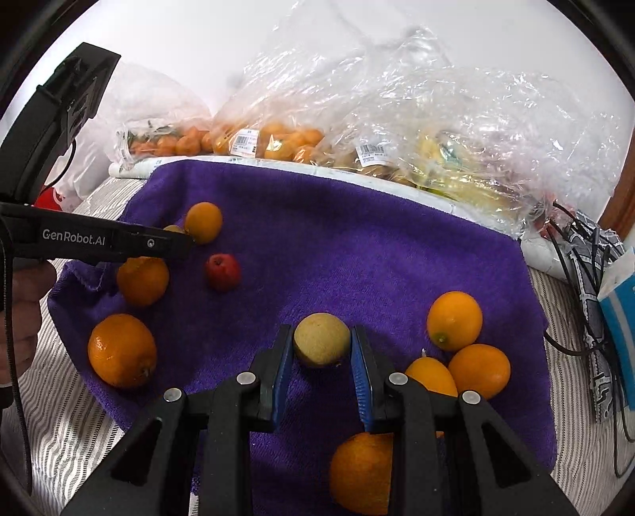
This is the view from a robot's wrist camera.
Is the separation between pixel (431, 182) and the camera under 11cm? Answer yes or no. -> no
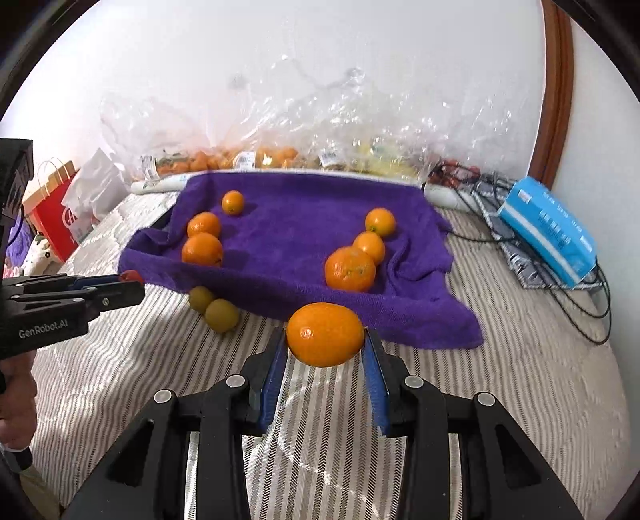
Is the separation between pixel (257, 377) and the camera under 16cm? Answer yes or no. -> yes
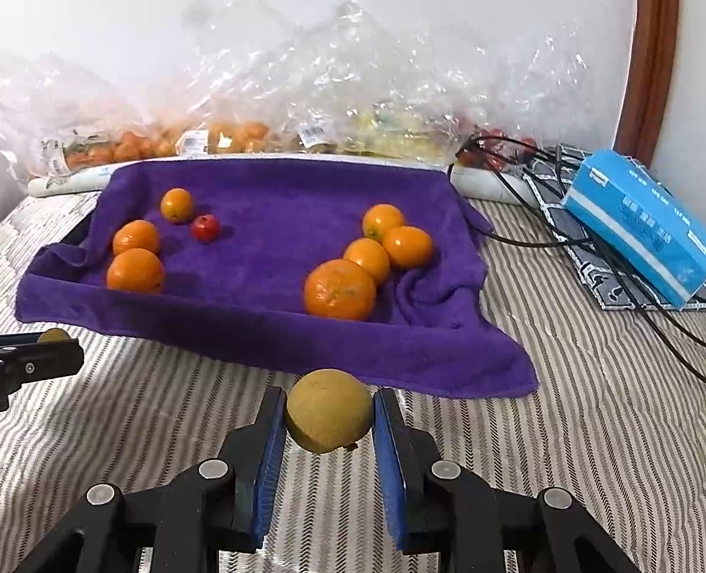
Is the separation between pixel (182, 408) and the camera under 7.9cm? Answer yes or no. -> no
